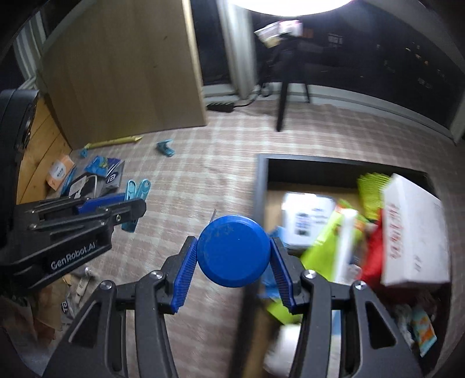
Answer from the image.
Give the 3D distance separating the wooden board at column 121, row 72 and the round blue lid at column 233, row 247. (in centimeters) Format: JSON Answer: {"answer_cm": 41.6}
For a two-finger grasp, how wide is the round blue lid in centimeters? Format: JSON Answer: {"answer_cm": 4.7}
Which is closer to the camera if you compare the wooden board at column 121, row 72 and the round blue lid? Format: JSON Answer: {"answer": "round blue lid"}
